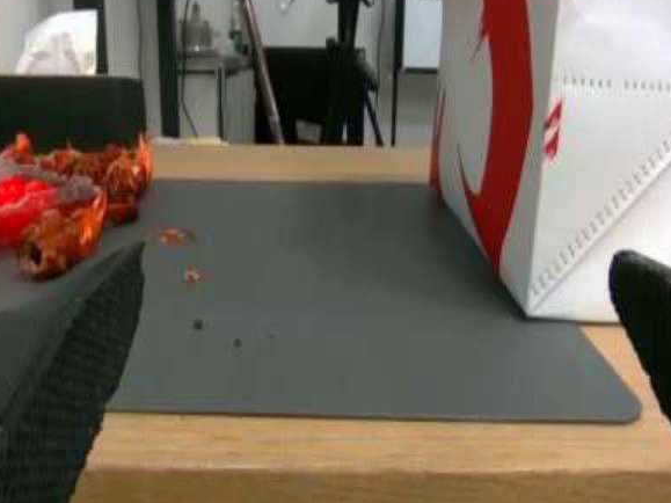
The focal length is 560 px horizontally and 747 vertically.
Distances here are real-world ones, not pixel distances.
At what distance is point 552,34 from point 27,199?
0.343 m

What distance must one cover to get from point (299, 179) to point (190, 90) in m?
1.341

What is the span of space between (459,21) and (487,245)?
0.124 m

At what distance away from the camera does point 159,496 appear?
205 millimetres

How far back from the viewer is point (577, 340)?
0.287 metres

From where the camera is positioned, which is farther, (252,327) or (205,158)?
(205,158)

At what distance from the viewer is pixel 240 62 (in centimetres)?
236.5

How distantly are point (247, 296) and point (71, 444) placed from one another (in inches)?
9.75

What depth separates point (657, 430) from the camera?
0.727 ft

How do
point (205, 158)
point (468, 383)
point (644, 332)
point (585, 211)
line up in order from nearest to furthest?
1. point (644, 332)
2. point (468, 383)
3. point (585, 211)
4. point (205, 158)

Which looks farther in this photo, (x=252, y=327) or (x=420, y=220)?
(x=420, y=220)

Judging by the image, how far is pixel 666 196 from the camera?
297 millimetres

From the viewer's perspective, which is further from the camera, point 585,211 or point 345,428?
point 585,211

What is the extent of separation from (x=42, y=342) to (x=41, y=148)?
75.3 centimetres

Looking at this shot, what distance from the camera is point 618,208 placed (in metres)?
0.296

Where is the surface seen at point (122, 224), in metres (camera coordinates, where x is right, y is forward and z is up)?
(-0.174, 0.454, 0.016)

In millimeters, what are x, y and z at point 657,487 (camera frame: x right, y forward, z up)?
(115, 202, -63)

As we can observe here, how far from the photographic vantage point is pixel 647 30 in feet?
0.921

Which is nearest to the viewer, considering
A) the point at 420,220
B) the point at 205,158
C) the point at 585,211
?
the point at 585,211

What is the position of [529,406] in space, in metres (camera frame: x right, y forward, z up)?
(0.080, 0.235, -0.048)

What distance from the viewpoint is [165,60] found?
1392mm

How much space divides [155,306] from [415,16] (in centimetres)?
249.8

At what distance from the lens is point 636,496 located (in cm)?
20.3
